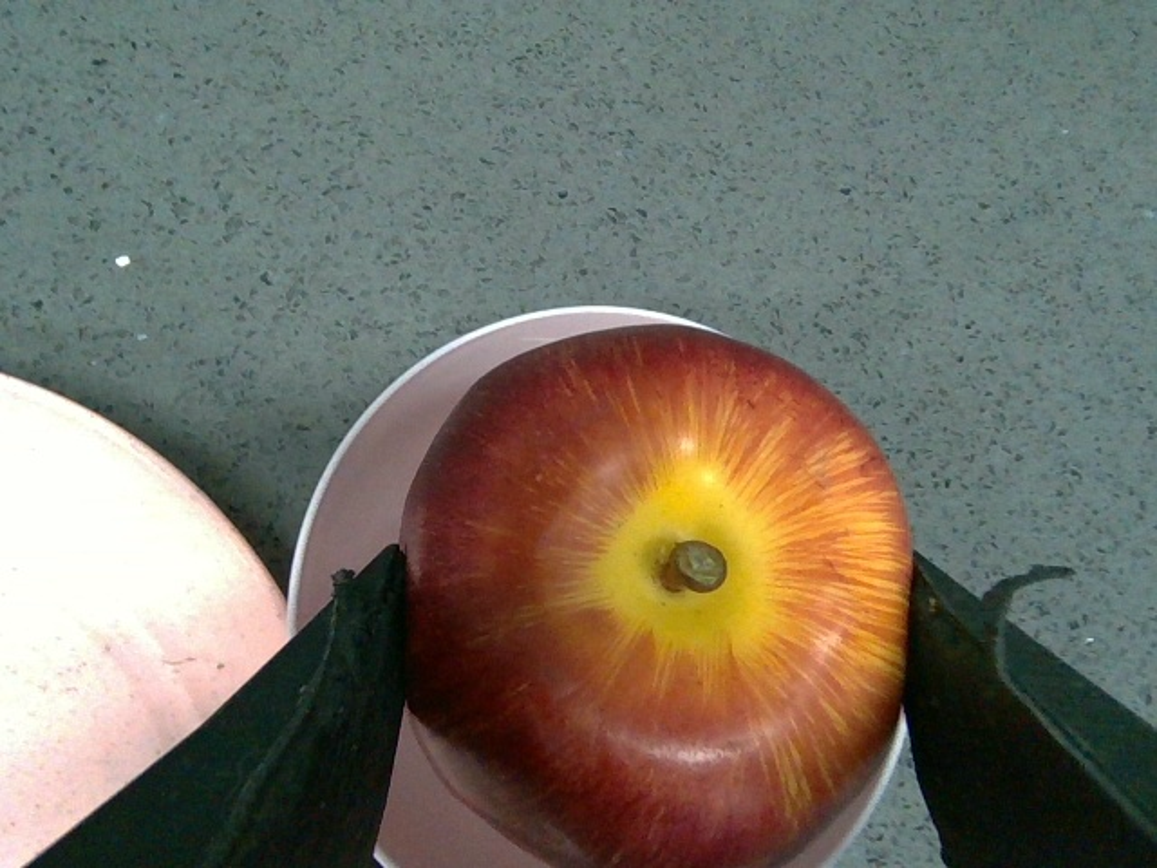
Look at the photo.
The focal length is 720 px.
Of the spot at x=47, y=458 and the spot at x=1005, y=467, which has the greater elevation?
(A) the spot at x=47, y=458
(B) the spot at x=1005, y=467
A
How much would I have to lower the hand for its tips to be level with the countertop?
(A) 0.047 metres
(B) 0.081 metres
B
